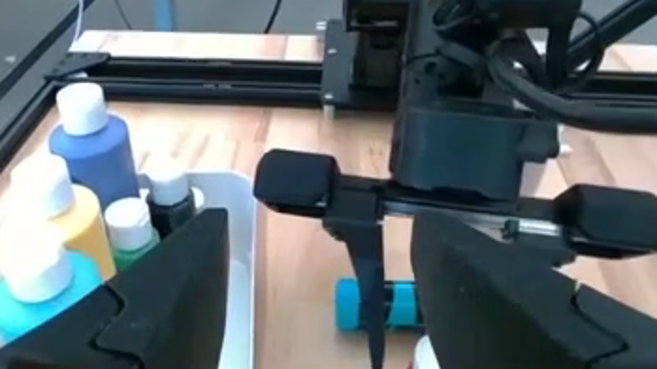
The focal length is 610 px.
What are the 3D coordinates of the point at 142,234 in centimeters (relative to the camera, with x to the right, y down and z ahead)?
(-11.1, 2.9, 35.6)

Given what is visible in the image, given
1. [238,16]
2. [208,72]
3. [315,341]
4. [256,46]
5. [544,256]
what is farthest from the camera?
[238,16]

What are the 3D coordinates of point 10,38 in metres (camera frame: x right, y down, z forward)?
(-1.496, -0.683, 2.683)

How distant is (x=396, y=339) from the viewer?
431 mm

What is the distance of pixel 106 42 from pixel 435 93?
615mm

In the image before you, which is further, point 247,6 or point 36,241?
point 247,6

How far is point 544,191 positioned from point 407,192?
1.011 feet

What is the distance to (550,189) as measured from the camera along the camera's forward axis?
57.0 centimetres

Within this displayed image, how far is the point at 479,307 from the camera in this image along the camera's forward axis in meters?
0.08

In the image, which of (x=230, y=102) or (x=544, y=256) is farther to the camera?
(x=230, y=102)

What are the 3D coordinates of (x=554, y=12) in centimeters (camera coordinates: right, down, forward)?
(8.7, -6.7, 24.0)

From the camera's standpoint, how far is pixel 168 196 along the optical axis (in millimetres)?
391

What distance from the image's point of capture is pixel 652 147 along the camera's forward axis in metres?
0.63

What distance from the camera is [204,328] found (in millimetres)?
86

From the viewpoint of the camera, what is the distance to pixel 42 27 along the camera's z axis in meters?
2.79

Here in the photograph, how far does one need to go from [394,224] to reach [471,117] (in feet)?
0.93

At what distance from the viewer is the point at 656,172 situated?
0.59 metres

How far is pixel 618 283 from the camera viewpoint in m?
0.48

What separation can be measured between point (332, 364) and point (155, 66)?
43.3 centimetres

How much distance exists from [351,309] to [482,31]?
21.8 cm

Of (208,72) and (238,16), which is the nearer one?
(208,72)

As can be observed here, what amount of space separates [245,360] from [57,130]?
0.19m

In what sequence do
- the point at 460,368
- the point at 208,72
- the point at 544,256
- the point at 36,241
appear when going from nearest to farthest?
the point at 460,368 < the point at 36,241 < the point at 544,256 < the point at 208,72
